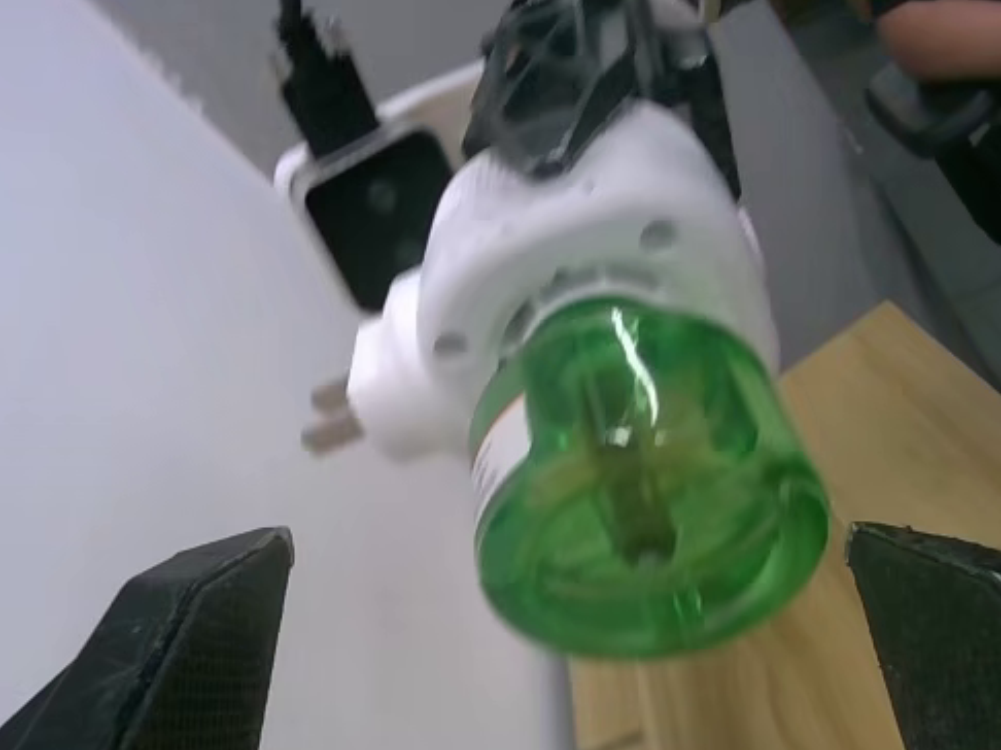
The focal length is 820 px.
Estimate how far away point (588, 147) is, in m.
0.125
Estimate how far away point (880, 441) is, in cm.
49.3
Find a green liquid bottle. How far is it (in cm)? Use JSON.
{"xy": [651, 495], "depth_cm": 10.3}
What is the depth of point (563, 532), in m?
0.106
